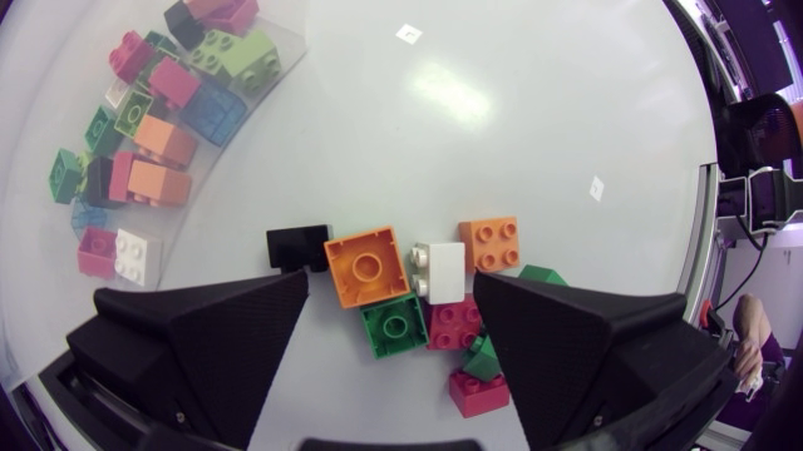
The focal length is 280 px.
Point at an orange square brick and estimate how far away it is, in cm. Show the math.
Pixel: (369, 276)
Opposite edges: (332, 277), (399, 258)
Size in the image = sqrt((399 - 332)^2 + (277 - 258)^2) = 70 px
True size ≈ 3.1 cm
Depth = focal length * true size / size in the image = 280 * 3.1 / 70 = 12.4 cm
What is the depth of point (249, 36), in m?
0.104
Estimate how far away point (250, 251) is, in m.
0.159
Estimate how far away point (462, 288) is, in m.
0.140
